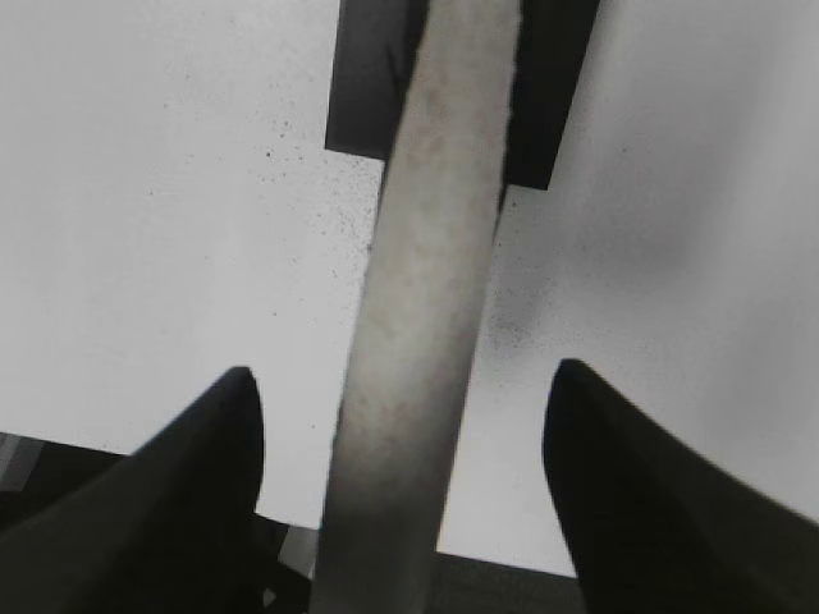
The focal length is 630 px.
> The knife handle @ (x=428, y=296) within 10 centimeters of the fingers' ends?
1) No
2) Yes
2
